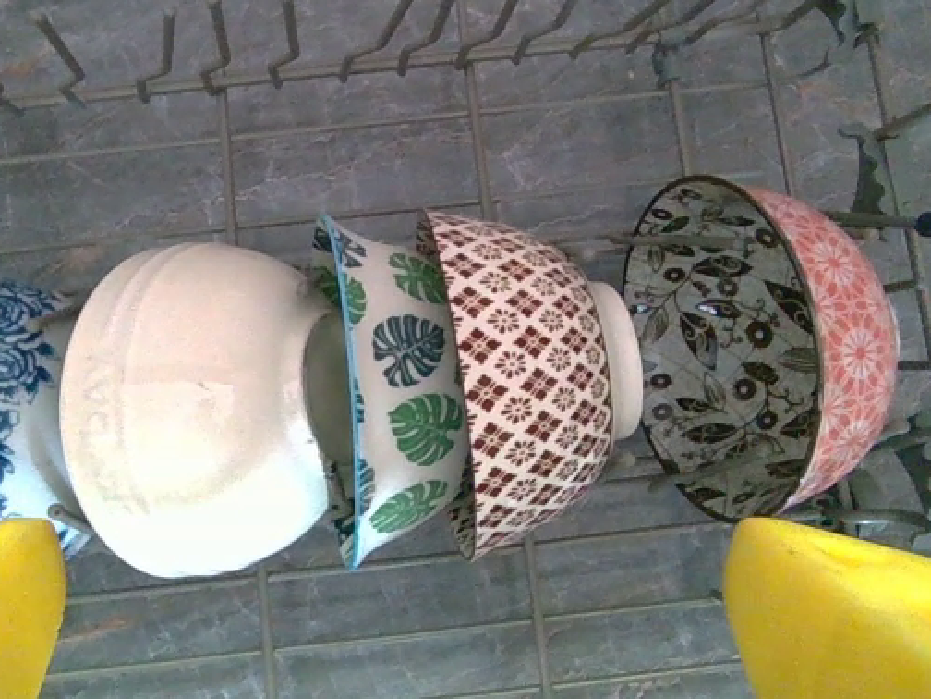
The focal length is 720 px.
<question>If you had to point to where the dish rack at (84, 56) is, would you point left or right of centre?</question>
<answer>Left.</answer>
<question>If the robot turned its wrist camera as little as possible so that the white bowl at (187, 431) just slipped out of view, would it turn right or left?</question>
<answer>Right.</answer>
